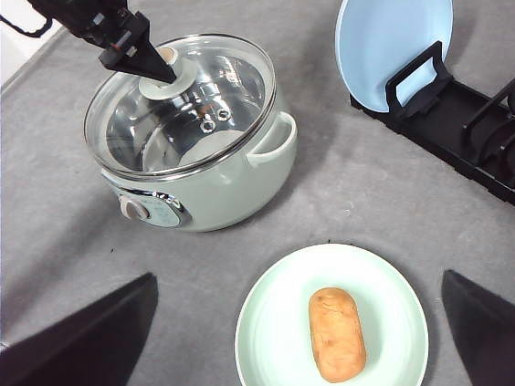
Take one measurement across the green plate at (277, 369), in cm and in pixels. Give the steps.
True size ≈ 19.9 cm
Edge pixels: (237, 324), (425, 324)
Size in pixels = 425 - 237 = 188 px
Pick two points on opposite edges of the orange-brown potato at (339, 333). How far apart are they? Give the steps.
True size ≈ 4.8 cm
Edge pixels: (312, 339), (360, 329)
Size in pixels = √((360 - 312)² + (339 - 329)²) = 49 px
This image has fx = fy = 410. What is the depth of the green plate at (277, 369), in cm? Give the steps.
Distance = focal length · true size / size in pixels = 410 · 19.9 / 188 = 43.4 cm
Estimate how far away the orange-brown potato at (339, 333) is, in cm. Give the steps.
Distance = focal length · true size / size in pixels = 410 · 4.8 / 49 = 40.2 cm
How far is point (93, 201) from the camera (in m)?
0.623
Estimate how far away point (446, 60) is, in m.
0.643
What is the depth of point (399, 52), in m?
0.574
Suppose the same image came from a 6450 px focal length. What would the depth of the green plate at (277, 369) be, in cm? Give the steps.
Distance = focal length · true size / size in pixels = 6450 · 19.9 / 188 = 682.7 cm
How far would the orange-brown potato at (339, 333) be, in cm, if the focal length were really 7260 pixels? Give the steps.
Distance = focal length · true size / size in pixels = 7260 · 4.8 / 49 = 711.2 cm
